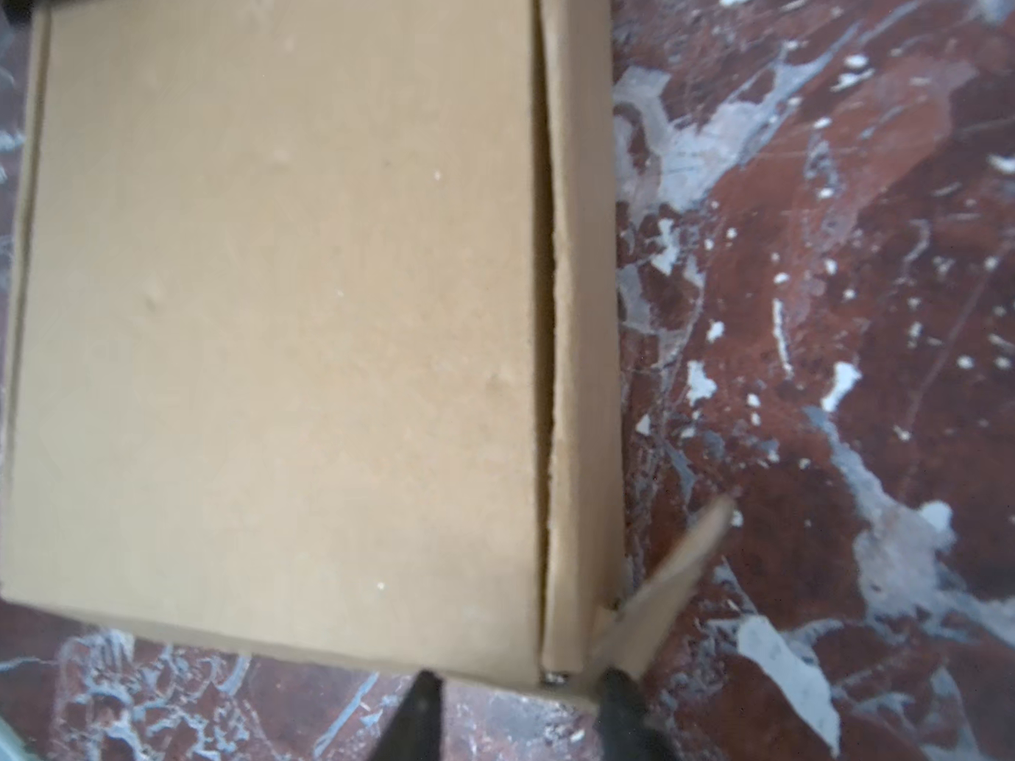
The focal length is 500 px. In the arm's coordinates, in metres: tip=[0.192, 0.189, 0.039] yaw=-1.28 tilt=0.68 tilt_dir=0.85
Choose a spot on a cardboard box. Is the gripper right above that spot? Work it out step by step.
Cardboard box: at (314, 430)
Going straight down, the gripper lands at: (568, 637)
Offset right in the picture ≈ -0.039 m
Offset up in the picture ≈ 0.046 m
Picture right, in the arm's axes = (cos(yaw), sin(yaw)) = (cos(-1.28), sin(-1.28)) = (0.287, -0.958)
Picture up, in the arm's axes = (-sin(yaw), cos(yaw)) = (0.958, 0.287)
Move = offset right × picture right + offset up × picture up = -0.039 × (0.287, -0.958) + 0.046 × (0.958, 0.287) = (0.033, 0.051) m
New position = tip + move = (0.192, 0.189) + (0.033, 0.051) = (0.225, 0.240) m
Distance to move = √(0.033² + 0.051²) = 0.061 m
Lined up (within 0.02 m)? 0.061 ≥ 0.02, so no
